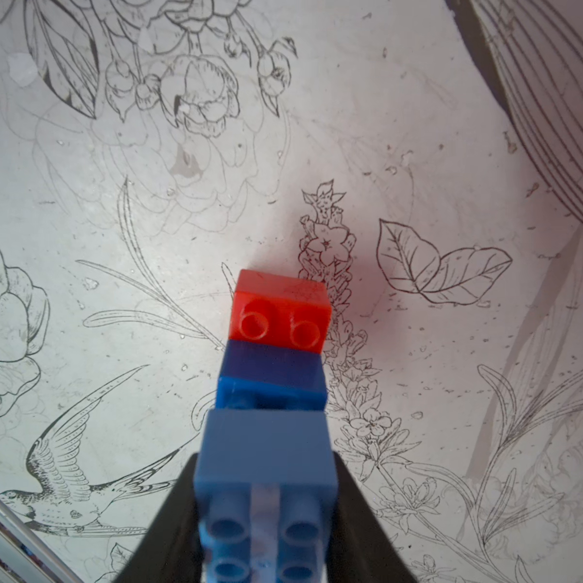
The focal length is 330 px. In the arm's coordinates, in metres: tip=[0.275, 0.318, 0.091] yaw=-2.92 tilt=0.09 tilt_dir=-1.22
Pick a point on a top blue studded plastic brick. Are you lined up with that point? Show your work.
Top blue studded plastic brick: at (267, 454)
Going straight down, the gripper lands at: (266, 473)
Error right in the picture ≈ 0.000 m
Error up in the picture ≈ 0.019 m
Picture right, in the arm's axes = (cos(yaw), sin(yaw)) = (cos(-2.92), sin(-2.92)) = (-0.976, -0.220)
Picture up, in the arm's axes = (-sin(yaw), cos(yaw)) = (0.220, -0.976)
Move = error right × picture right + error up × picture up = 0.000 × (-0.976, -0.220) + 0.019 × (0.220, -0.976) = (0.004, -0.019) m
Target = tip + move = (0.275, 0.318) + (0.004, -0.019) = (0.279, 0.299) m
Distance to move = √(0.004² + (-0.019)²) = 0.019 m
Lined up (within 0.02 m)? 0.019 < 0.02, so yes
